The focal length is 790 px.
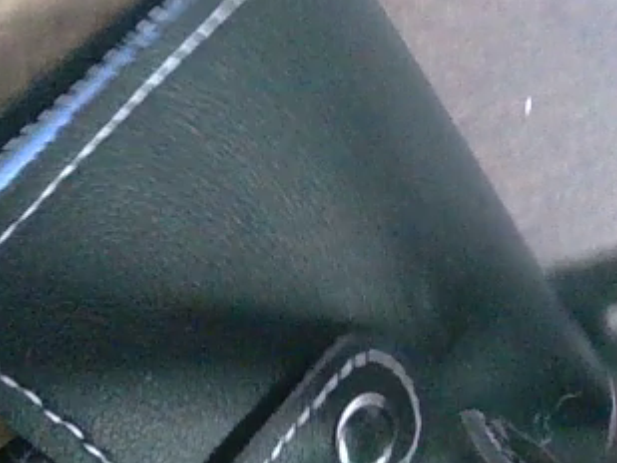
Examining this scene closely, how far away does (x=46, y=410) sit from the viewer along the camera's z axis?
0.079m

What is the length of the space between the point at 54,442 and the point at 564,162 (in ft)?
0.424

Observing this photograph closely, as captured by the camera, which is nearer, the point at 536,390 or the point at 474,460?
the point at 474,460

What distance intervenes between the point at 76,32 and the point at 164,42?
1.8 cm

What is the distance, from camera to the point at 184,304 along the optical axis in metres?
0.089

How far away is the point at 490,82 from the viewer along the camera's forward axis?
0.156 m

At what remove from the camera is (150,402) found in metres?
0.087

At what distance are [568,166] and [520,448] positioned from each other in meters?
0.105

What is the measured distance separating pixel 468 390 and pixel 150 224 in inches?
2.45

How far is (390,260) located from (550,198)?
72 mm

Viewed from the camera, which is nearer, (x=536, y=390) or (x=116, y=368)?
(x=116, y=368)

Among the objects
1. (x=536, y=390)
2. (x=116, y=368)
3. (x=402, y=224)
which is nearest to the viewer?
(x=116, y=368)

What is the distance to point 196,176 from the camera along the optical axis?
0.294ft

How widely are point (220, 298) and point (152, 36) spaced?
0.031 metres

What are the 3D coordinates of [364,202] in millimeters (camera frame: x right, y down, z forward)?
(7, -4, 107)

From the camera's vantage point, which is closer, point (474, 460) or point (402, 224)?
point (474, 460)

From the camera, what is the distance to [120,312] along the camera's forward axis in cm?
8.4

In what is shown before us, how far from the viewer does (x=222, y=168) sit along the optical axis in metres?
0.092

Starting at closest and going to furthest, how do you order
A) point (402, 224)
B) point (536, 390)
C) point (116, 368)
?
point (116, 368), point (402, 224), point (536, 390)

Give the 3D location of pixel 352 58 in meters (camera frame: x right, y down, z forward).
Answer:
(0.006, -0.023, 0.105)

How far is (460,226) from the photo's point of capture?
4.81 inches

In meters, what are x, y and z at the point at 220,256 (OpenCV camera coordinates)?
(-0.010, 0.003, 0.092)

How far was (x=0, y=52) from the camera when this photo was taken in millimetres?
92
